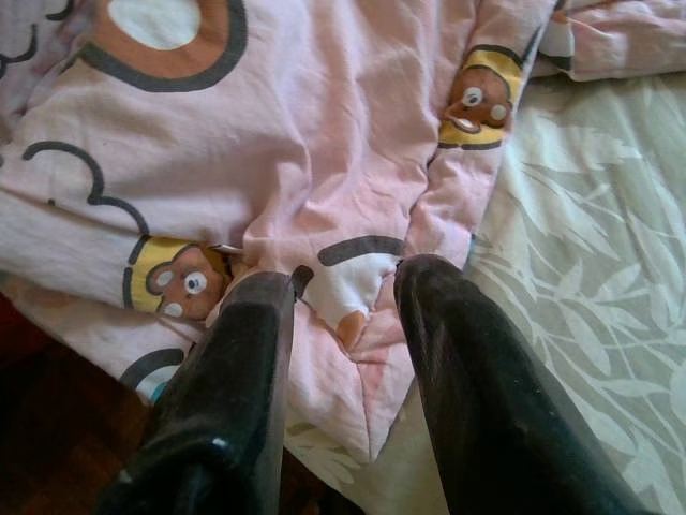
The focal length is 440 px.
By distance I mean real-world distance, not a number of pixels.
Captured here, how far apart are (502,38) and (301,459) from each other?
30.7cm

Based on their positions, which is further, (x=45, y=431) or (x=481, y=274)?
(x=45, y=431)

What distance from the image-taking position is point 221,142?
0.226 meters

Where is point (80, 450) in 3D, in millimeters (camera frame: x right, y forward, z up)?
(-478, 796, -364)

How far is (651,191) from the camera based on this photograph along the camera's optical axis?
0.290 metres

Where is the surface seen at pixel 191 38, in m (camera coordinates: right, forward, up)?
(-0.076, 0.220, 0.111)

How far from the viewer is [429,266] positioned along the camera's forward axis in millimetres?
93

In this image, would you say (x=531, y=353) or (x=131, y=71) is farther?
(x=131, y=71)

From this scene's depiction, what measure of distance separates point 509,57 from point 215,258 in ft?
0.748

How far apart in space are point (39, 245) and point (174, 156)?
76 mm

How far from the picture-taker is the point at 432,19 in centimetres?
27.6

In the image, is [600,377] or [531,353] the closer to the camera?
[531,353]

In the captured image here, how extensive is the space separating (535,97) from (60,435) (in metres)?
0.947

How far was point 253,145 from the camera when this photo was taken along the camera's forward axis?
235 millimetres

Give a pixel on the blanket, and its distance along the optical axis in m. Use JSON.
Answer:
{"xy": [321, 141], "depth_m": 0.260}

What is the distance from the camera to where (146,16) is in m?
0.215

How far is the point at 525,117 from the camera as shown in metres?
0.306

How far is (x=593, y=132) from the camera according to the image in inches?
11.95
